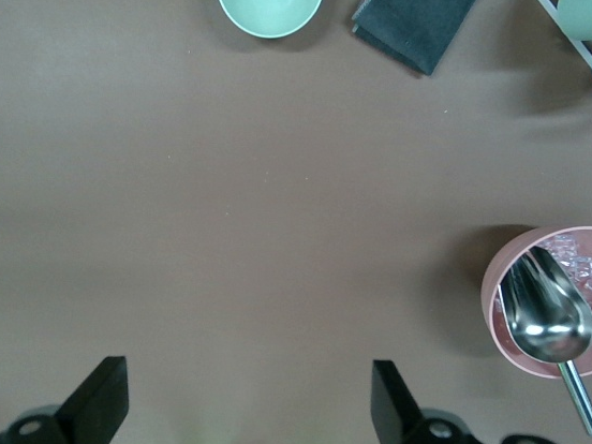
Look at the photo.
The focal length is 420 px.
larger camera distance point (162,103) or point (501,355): Point (501,355).
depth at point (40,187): 21.7 inches.
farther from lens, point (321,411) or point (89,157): Point (321,411).
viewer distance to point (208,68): 20.3 inches.
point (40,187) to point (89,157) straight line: 3.3 inches.
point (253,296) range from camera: 23.4 inches.
